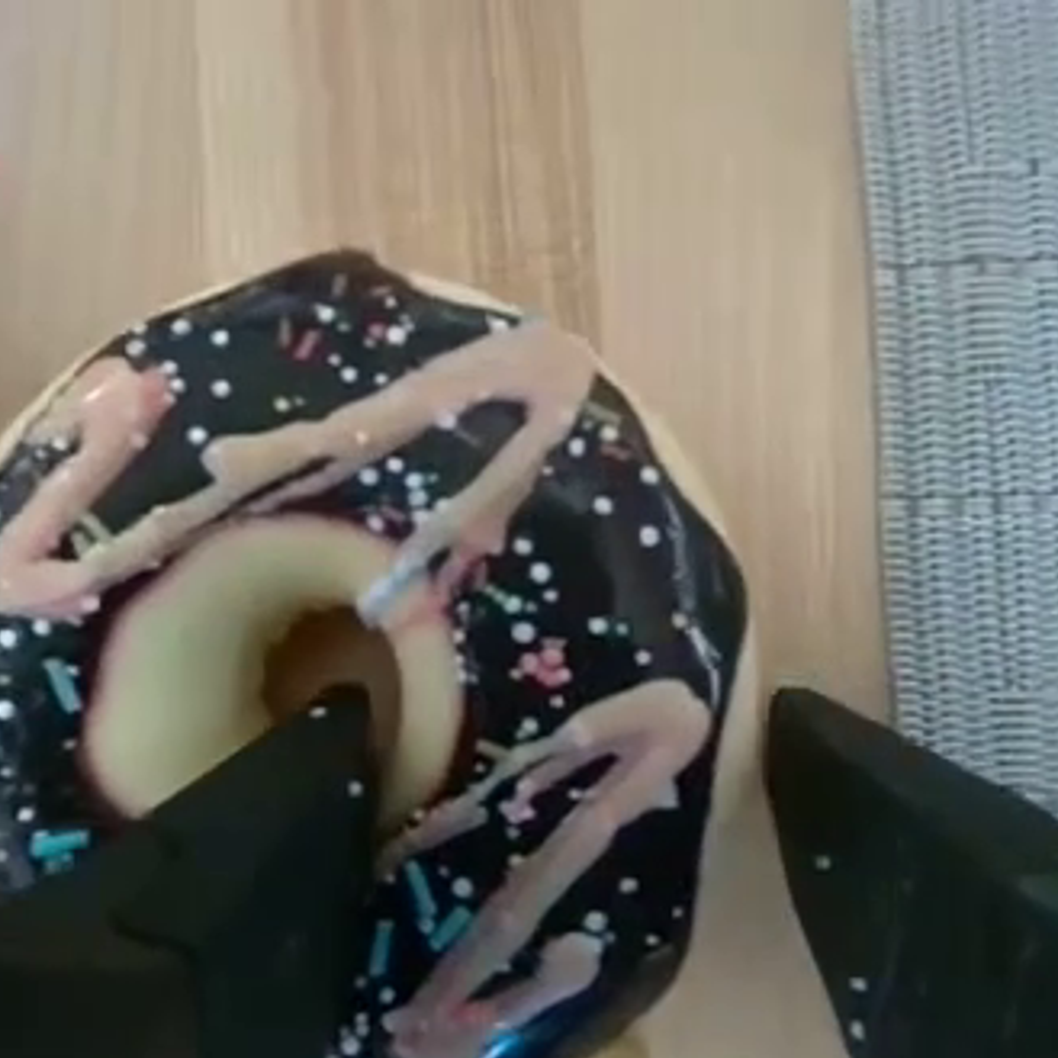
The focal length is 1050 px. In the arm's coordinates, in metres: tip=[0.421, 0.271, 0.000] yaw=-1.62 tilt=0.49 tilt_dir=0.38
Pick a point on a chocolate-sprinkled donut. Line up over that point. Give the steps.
Chocolate-sprinkled donut: at (519, 644)
Spot straight below the gripper: (584, 762)
Error right in the picture ≈ -0.004 m
Error up in the picture ≈ 0.012 m
Picture right, in the arm's axes = (cos(yaw), sin(yaw)) = (cos(-1.62), sin(-1.62)) = (-0.049, -0.999)
Picture up, in the arm's axes = (-sin(yaw), cos(yaw)) = (0.999, -0.049)
Move = error right · picture right + error up · picture up = -0.004 · (-0.049, -0.999) + 0.012 · (0.999, -0.049) = (0.012, 0.003) m
Target = tip + move = (0.421, 0.271) + (0.012, 0.003) = (0.433, 0.274) m
Length of the move = √(0.012² + 0.003²) = 0.012 m
Already lined up (within 0.02 m)? 0.012 < 0.02, so yes
